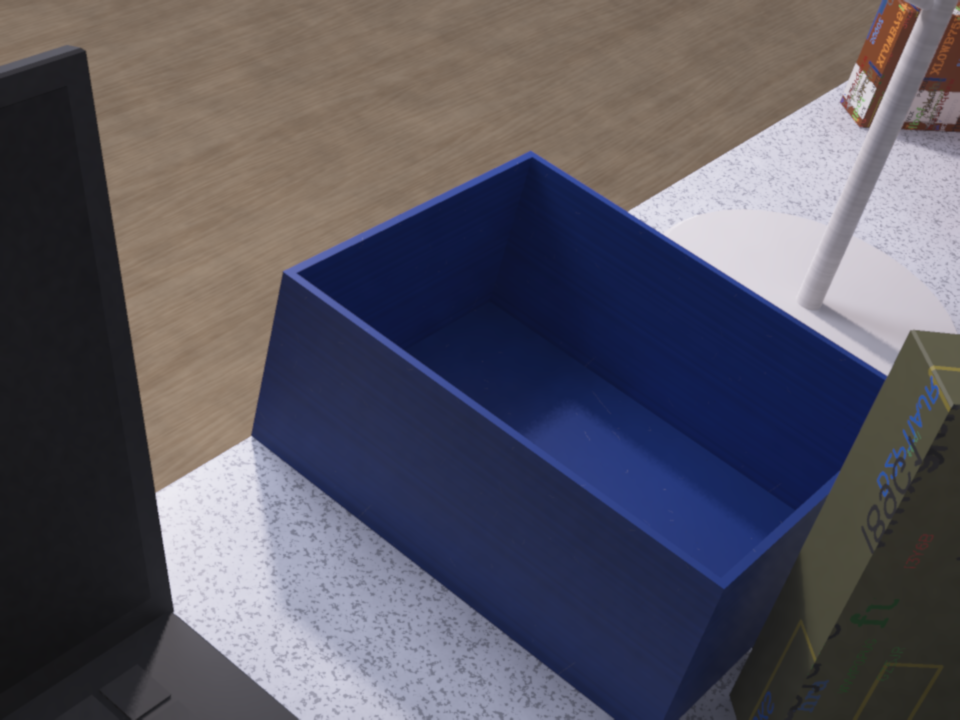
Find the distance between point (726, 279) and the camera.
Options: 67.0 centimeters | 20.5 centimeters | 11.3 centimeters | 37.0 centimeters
67.0 centimeters

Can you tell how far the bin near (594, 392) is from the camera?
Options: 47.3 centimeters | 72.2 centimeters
72.2 centimeters

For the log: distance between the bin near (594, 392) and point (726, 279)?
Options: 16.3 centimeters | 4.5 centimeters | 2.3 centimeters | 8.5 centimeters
8.5 centimeters

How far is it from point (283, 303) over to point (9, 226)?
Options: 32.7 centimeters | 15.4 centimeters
15.4 centimeters

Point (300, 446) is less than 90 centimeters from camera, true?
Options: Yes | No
Yes

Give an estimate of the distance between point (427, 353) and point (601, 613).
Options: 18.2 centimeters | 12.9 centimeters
18.2 centimeters

